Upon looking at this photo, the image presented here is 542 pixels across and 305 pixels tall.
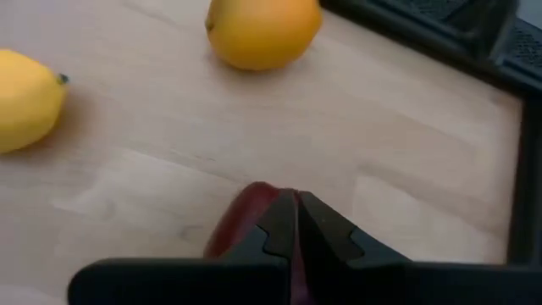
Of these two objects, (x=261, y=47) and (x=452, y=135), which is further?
(x=452, y=135)

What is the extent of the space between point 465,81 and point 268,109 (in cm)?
19.4

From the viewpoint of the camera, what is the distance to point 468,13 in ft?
0.851

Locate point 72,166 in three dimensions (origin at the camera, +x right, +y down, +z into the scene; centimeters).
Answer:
(-12.7, 0.8, 17.2)

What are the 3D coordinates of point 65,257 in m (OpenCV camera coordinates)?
(-0.125, 0.063, 0.164)

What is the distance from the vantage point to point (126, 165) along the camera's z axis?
17.9cm

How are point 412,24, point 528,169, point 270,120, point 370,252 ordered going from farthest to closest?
point 528,169 > point 412,24 > point 270,120 > point 370,252

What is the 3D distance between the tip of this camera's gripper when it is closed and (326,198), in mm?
105

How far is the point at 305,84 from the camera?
0.712 feet

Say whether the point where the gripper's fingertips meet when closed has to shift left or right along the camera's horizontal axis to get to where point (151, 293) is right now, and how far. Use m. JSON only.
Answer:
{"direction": "left", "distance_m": 0.027}

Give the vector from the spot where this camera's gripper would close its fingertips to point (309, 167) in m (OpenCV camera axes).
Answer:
(0.018, -0.008, 0.100)

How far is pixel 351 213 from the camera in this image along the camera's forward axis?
212 millimetres

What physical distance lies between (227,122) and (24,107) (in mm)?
111

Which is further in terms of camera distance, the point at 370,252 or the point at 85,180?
the point at 85,180

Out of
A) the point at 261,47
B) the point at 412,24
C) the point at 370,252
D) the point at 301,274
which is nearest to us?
the point at 370,252

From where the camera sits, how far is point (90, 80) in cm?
18.1

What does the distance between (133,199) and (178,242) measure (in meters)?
0.041

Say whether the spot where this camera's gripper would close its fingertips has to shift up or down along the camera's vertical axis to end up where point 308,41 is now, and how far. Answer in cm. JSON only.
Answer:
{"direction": "up", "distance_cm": 9.2}

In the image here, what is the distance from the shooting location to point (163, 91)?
191 millimetres

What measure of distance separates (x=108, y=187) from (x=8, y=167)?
0.186 feet

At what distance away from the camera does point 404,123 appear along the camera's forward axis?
234mm

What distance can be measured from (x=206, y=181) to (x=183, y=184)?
0.050 feet

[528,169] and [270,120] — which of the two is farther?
[528,169]

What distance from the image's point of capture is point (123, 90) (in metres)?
0.185

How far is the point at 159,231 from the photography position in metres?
0.179

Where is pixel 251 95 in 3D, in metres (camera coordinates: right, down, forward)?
(-0.016, -0.044, 0.205)

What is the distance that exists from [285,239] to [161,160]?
0.467 feet
